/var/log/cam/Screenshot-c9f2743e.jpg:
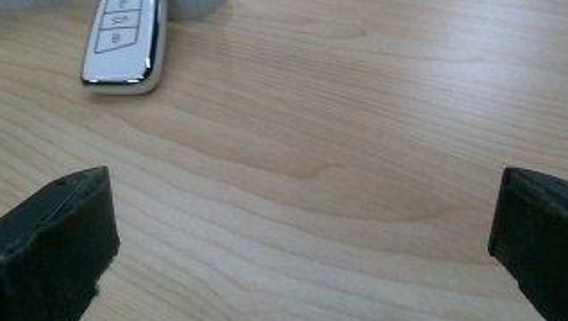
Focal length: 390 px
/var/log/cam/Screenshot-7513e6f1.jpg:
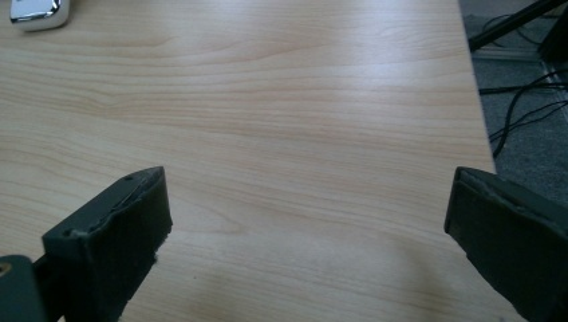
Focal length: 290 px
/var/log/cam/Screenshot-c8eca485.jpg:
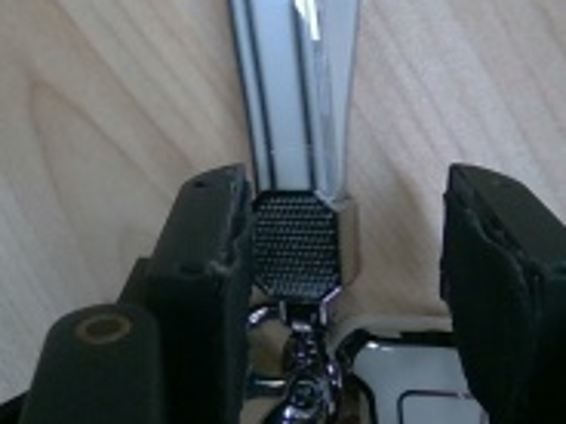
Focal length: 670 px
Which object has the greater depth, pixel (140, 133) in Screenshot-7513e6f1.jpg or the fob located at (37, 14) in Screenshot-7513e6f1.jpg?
The fob located at (37, 14) in Screenshot-7513e6f1.jpg
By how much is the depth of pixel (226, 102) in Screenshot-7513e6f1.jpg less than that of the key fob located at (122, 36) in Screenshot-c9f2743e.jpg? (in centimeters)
3.1 centimetres
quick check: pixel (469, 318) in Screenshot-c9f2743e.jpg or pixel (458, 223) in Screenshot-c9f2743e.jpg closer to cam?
Pixel (469, 318) in Screenshot-c9f2743e.jpg
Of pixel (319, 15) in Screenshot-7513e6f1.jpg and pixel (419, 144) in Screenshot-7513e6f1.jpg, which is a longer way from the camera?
Pixel (319, 15) in Screenshot-7513e6f1.jpg
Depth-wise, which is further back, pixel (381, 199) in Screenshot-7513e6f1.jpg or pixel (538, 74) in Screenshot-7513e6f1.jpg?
Pixel (538, 74) in Screenshot-7513e6f1.jpg
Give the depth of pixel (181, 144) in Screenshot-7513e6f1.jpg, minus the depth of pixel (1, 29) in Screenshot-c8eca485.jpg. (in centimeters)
3.3 centimetres
